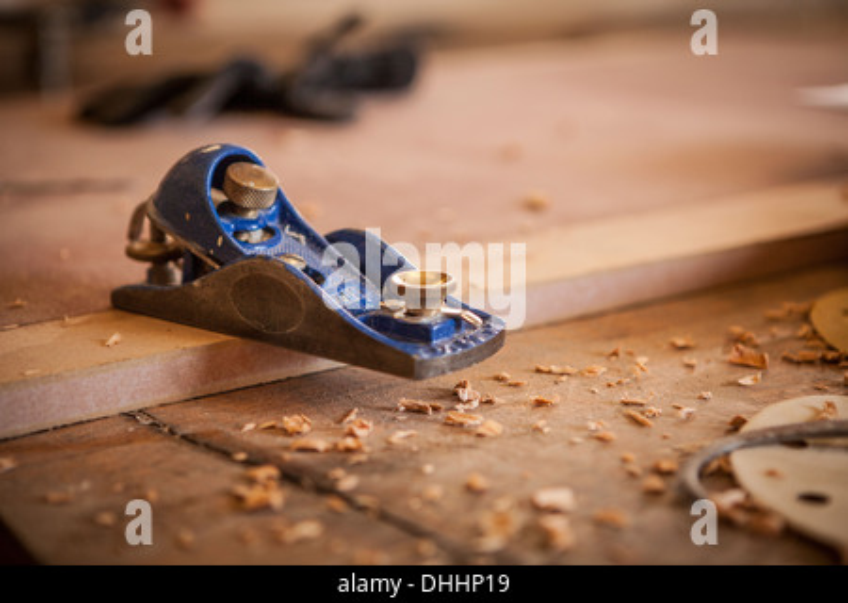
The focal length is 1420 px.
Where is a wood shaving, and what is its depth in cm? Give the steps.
Location: (259, 496)
Opposite edges: (230, 492), (285, 496)
Size in pixels = √((285 − 230)² + (496 − 492)²) = 55 px
Actual size ≈ 1.9 cm
Depth = focal length × actual size ÷ size in pixels = 1420 × 1.9 ÷ 55 = 49.1 cm
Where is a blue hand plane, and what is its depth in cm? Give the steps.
Location: (293, 274)
Opposite edges: (134, 213), (492, 353)
Size in pixels = √((492 − 134)² + (353 − 213)²) = 384 px
Actual size ≈ 15.0 cm
Depth = focal length × actual size ÷ size in pixels = 1420 × 15.0 ÷ 384 = 55.5 cm
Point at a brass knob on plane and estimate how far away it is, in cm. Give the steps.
Location: (249, 187)
Opposite edges: (227, 168), (272, 204)
Size in pixels = √((272 − 227)² + (204 − 168)²) = 58 px
Actual size ≈ 2.3 cm
Depth = focal length × actual size ÷ size in pixels = 1420 × 2.3 ÷ 58 = 56.3 cm
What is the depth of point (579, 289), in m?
0.654
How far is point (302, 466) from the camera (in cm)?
50.2
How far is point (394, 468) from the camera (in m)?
0.502
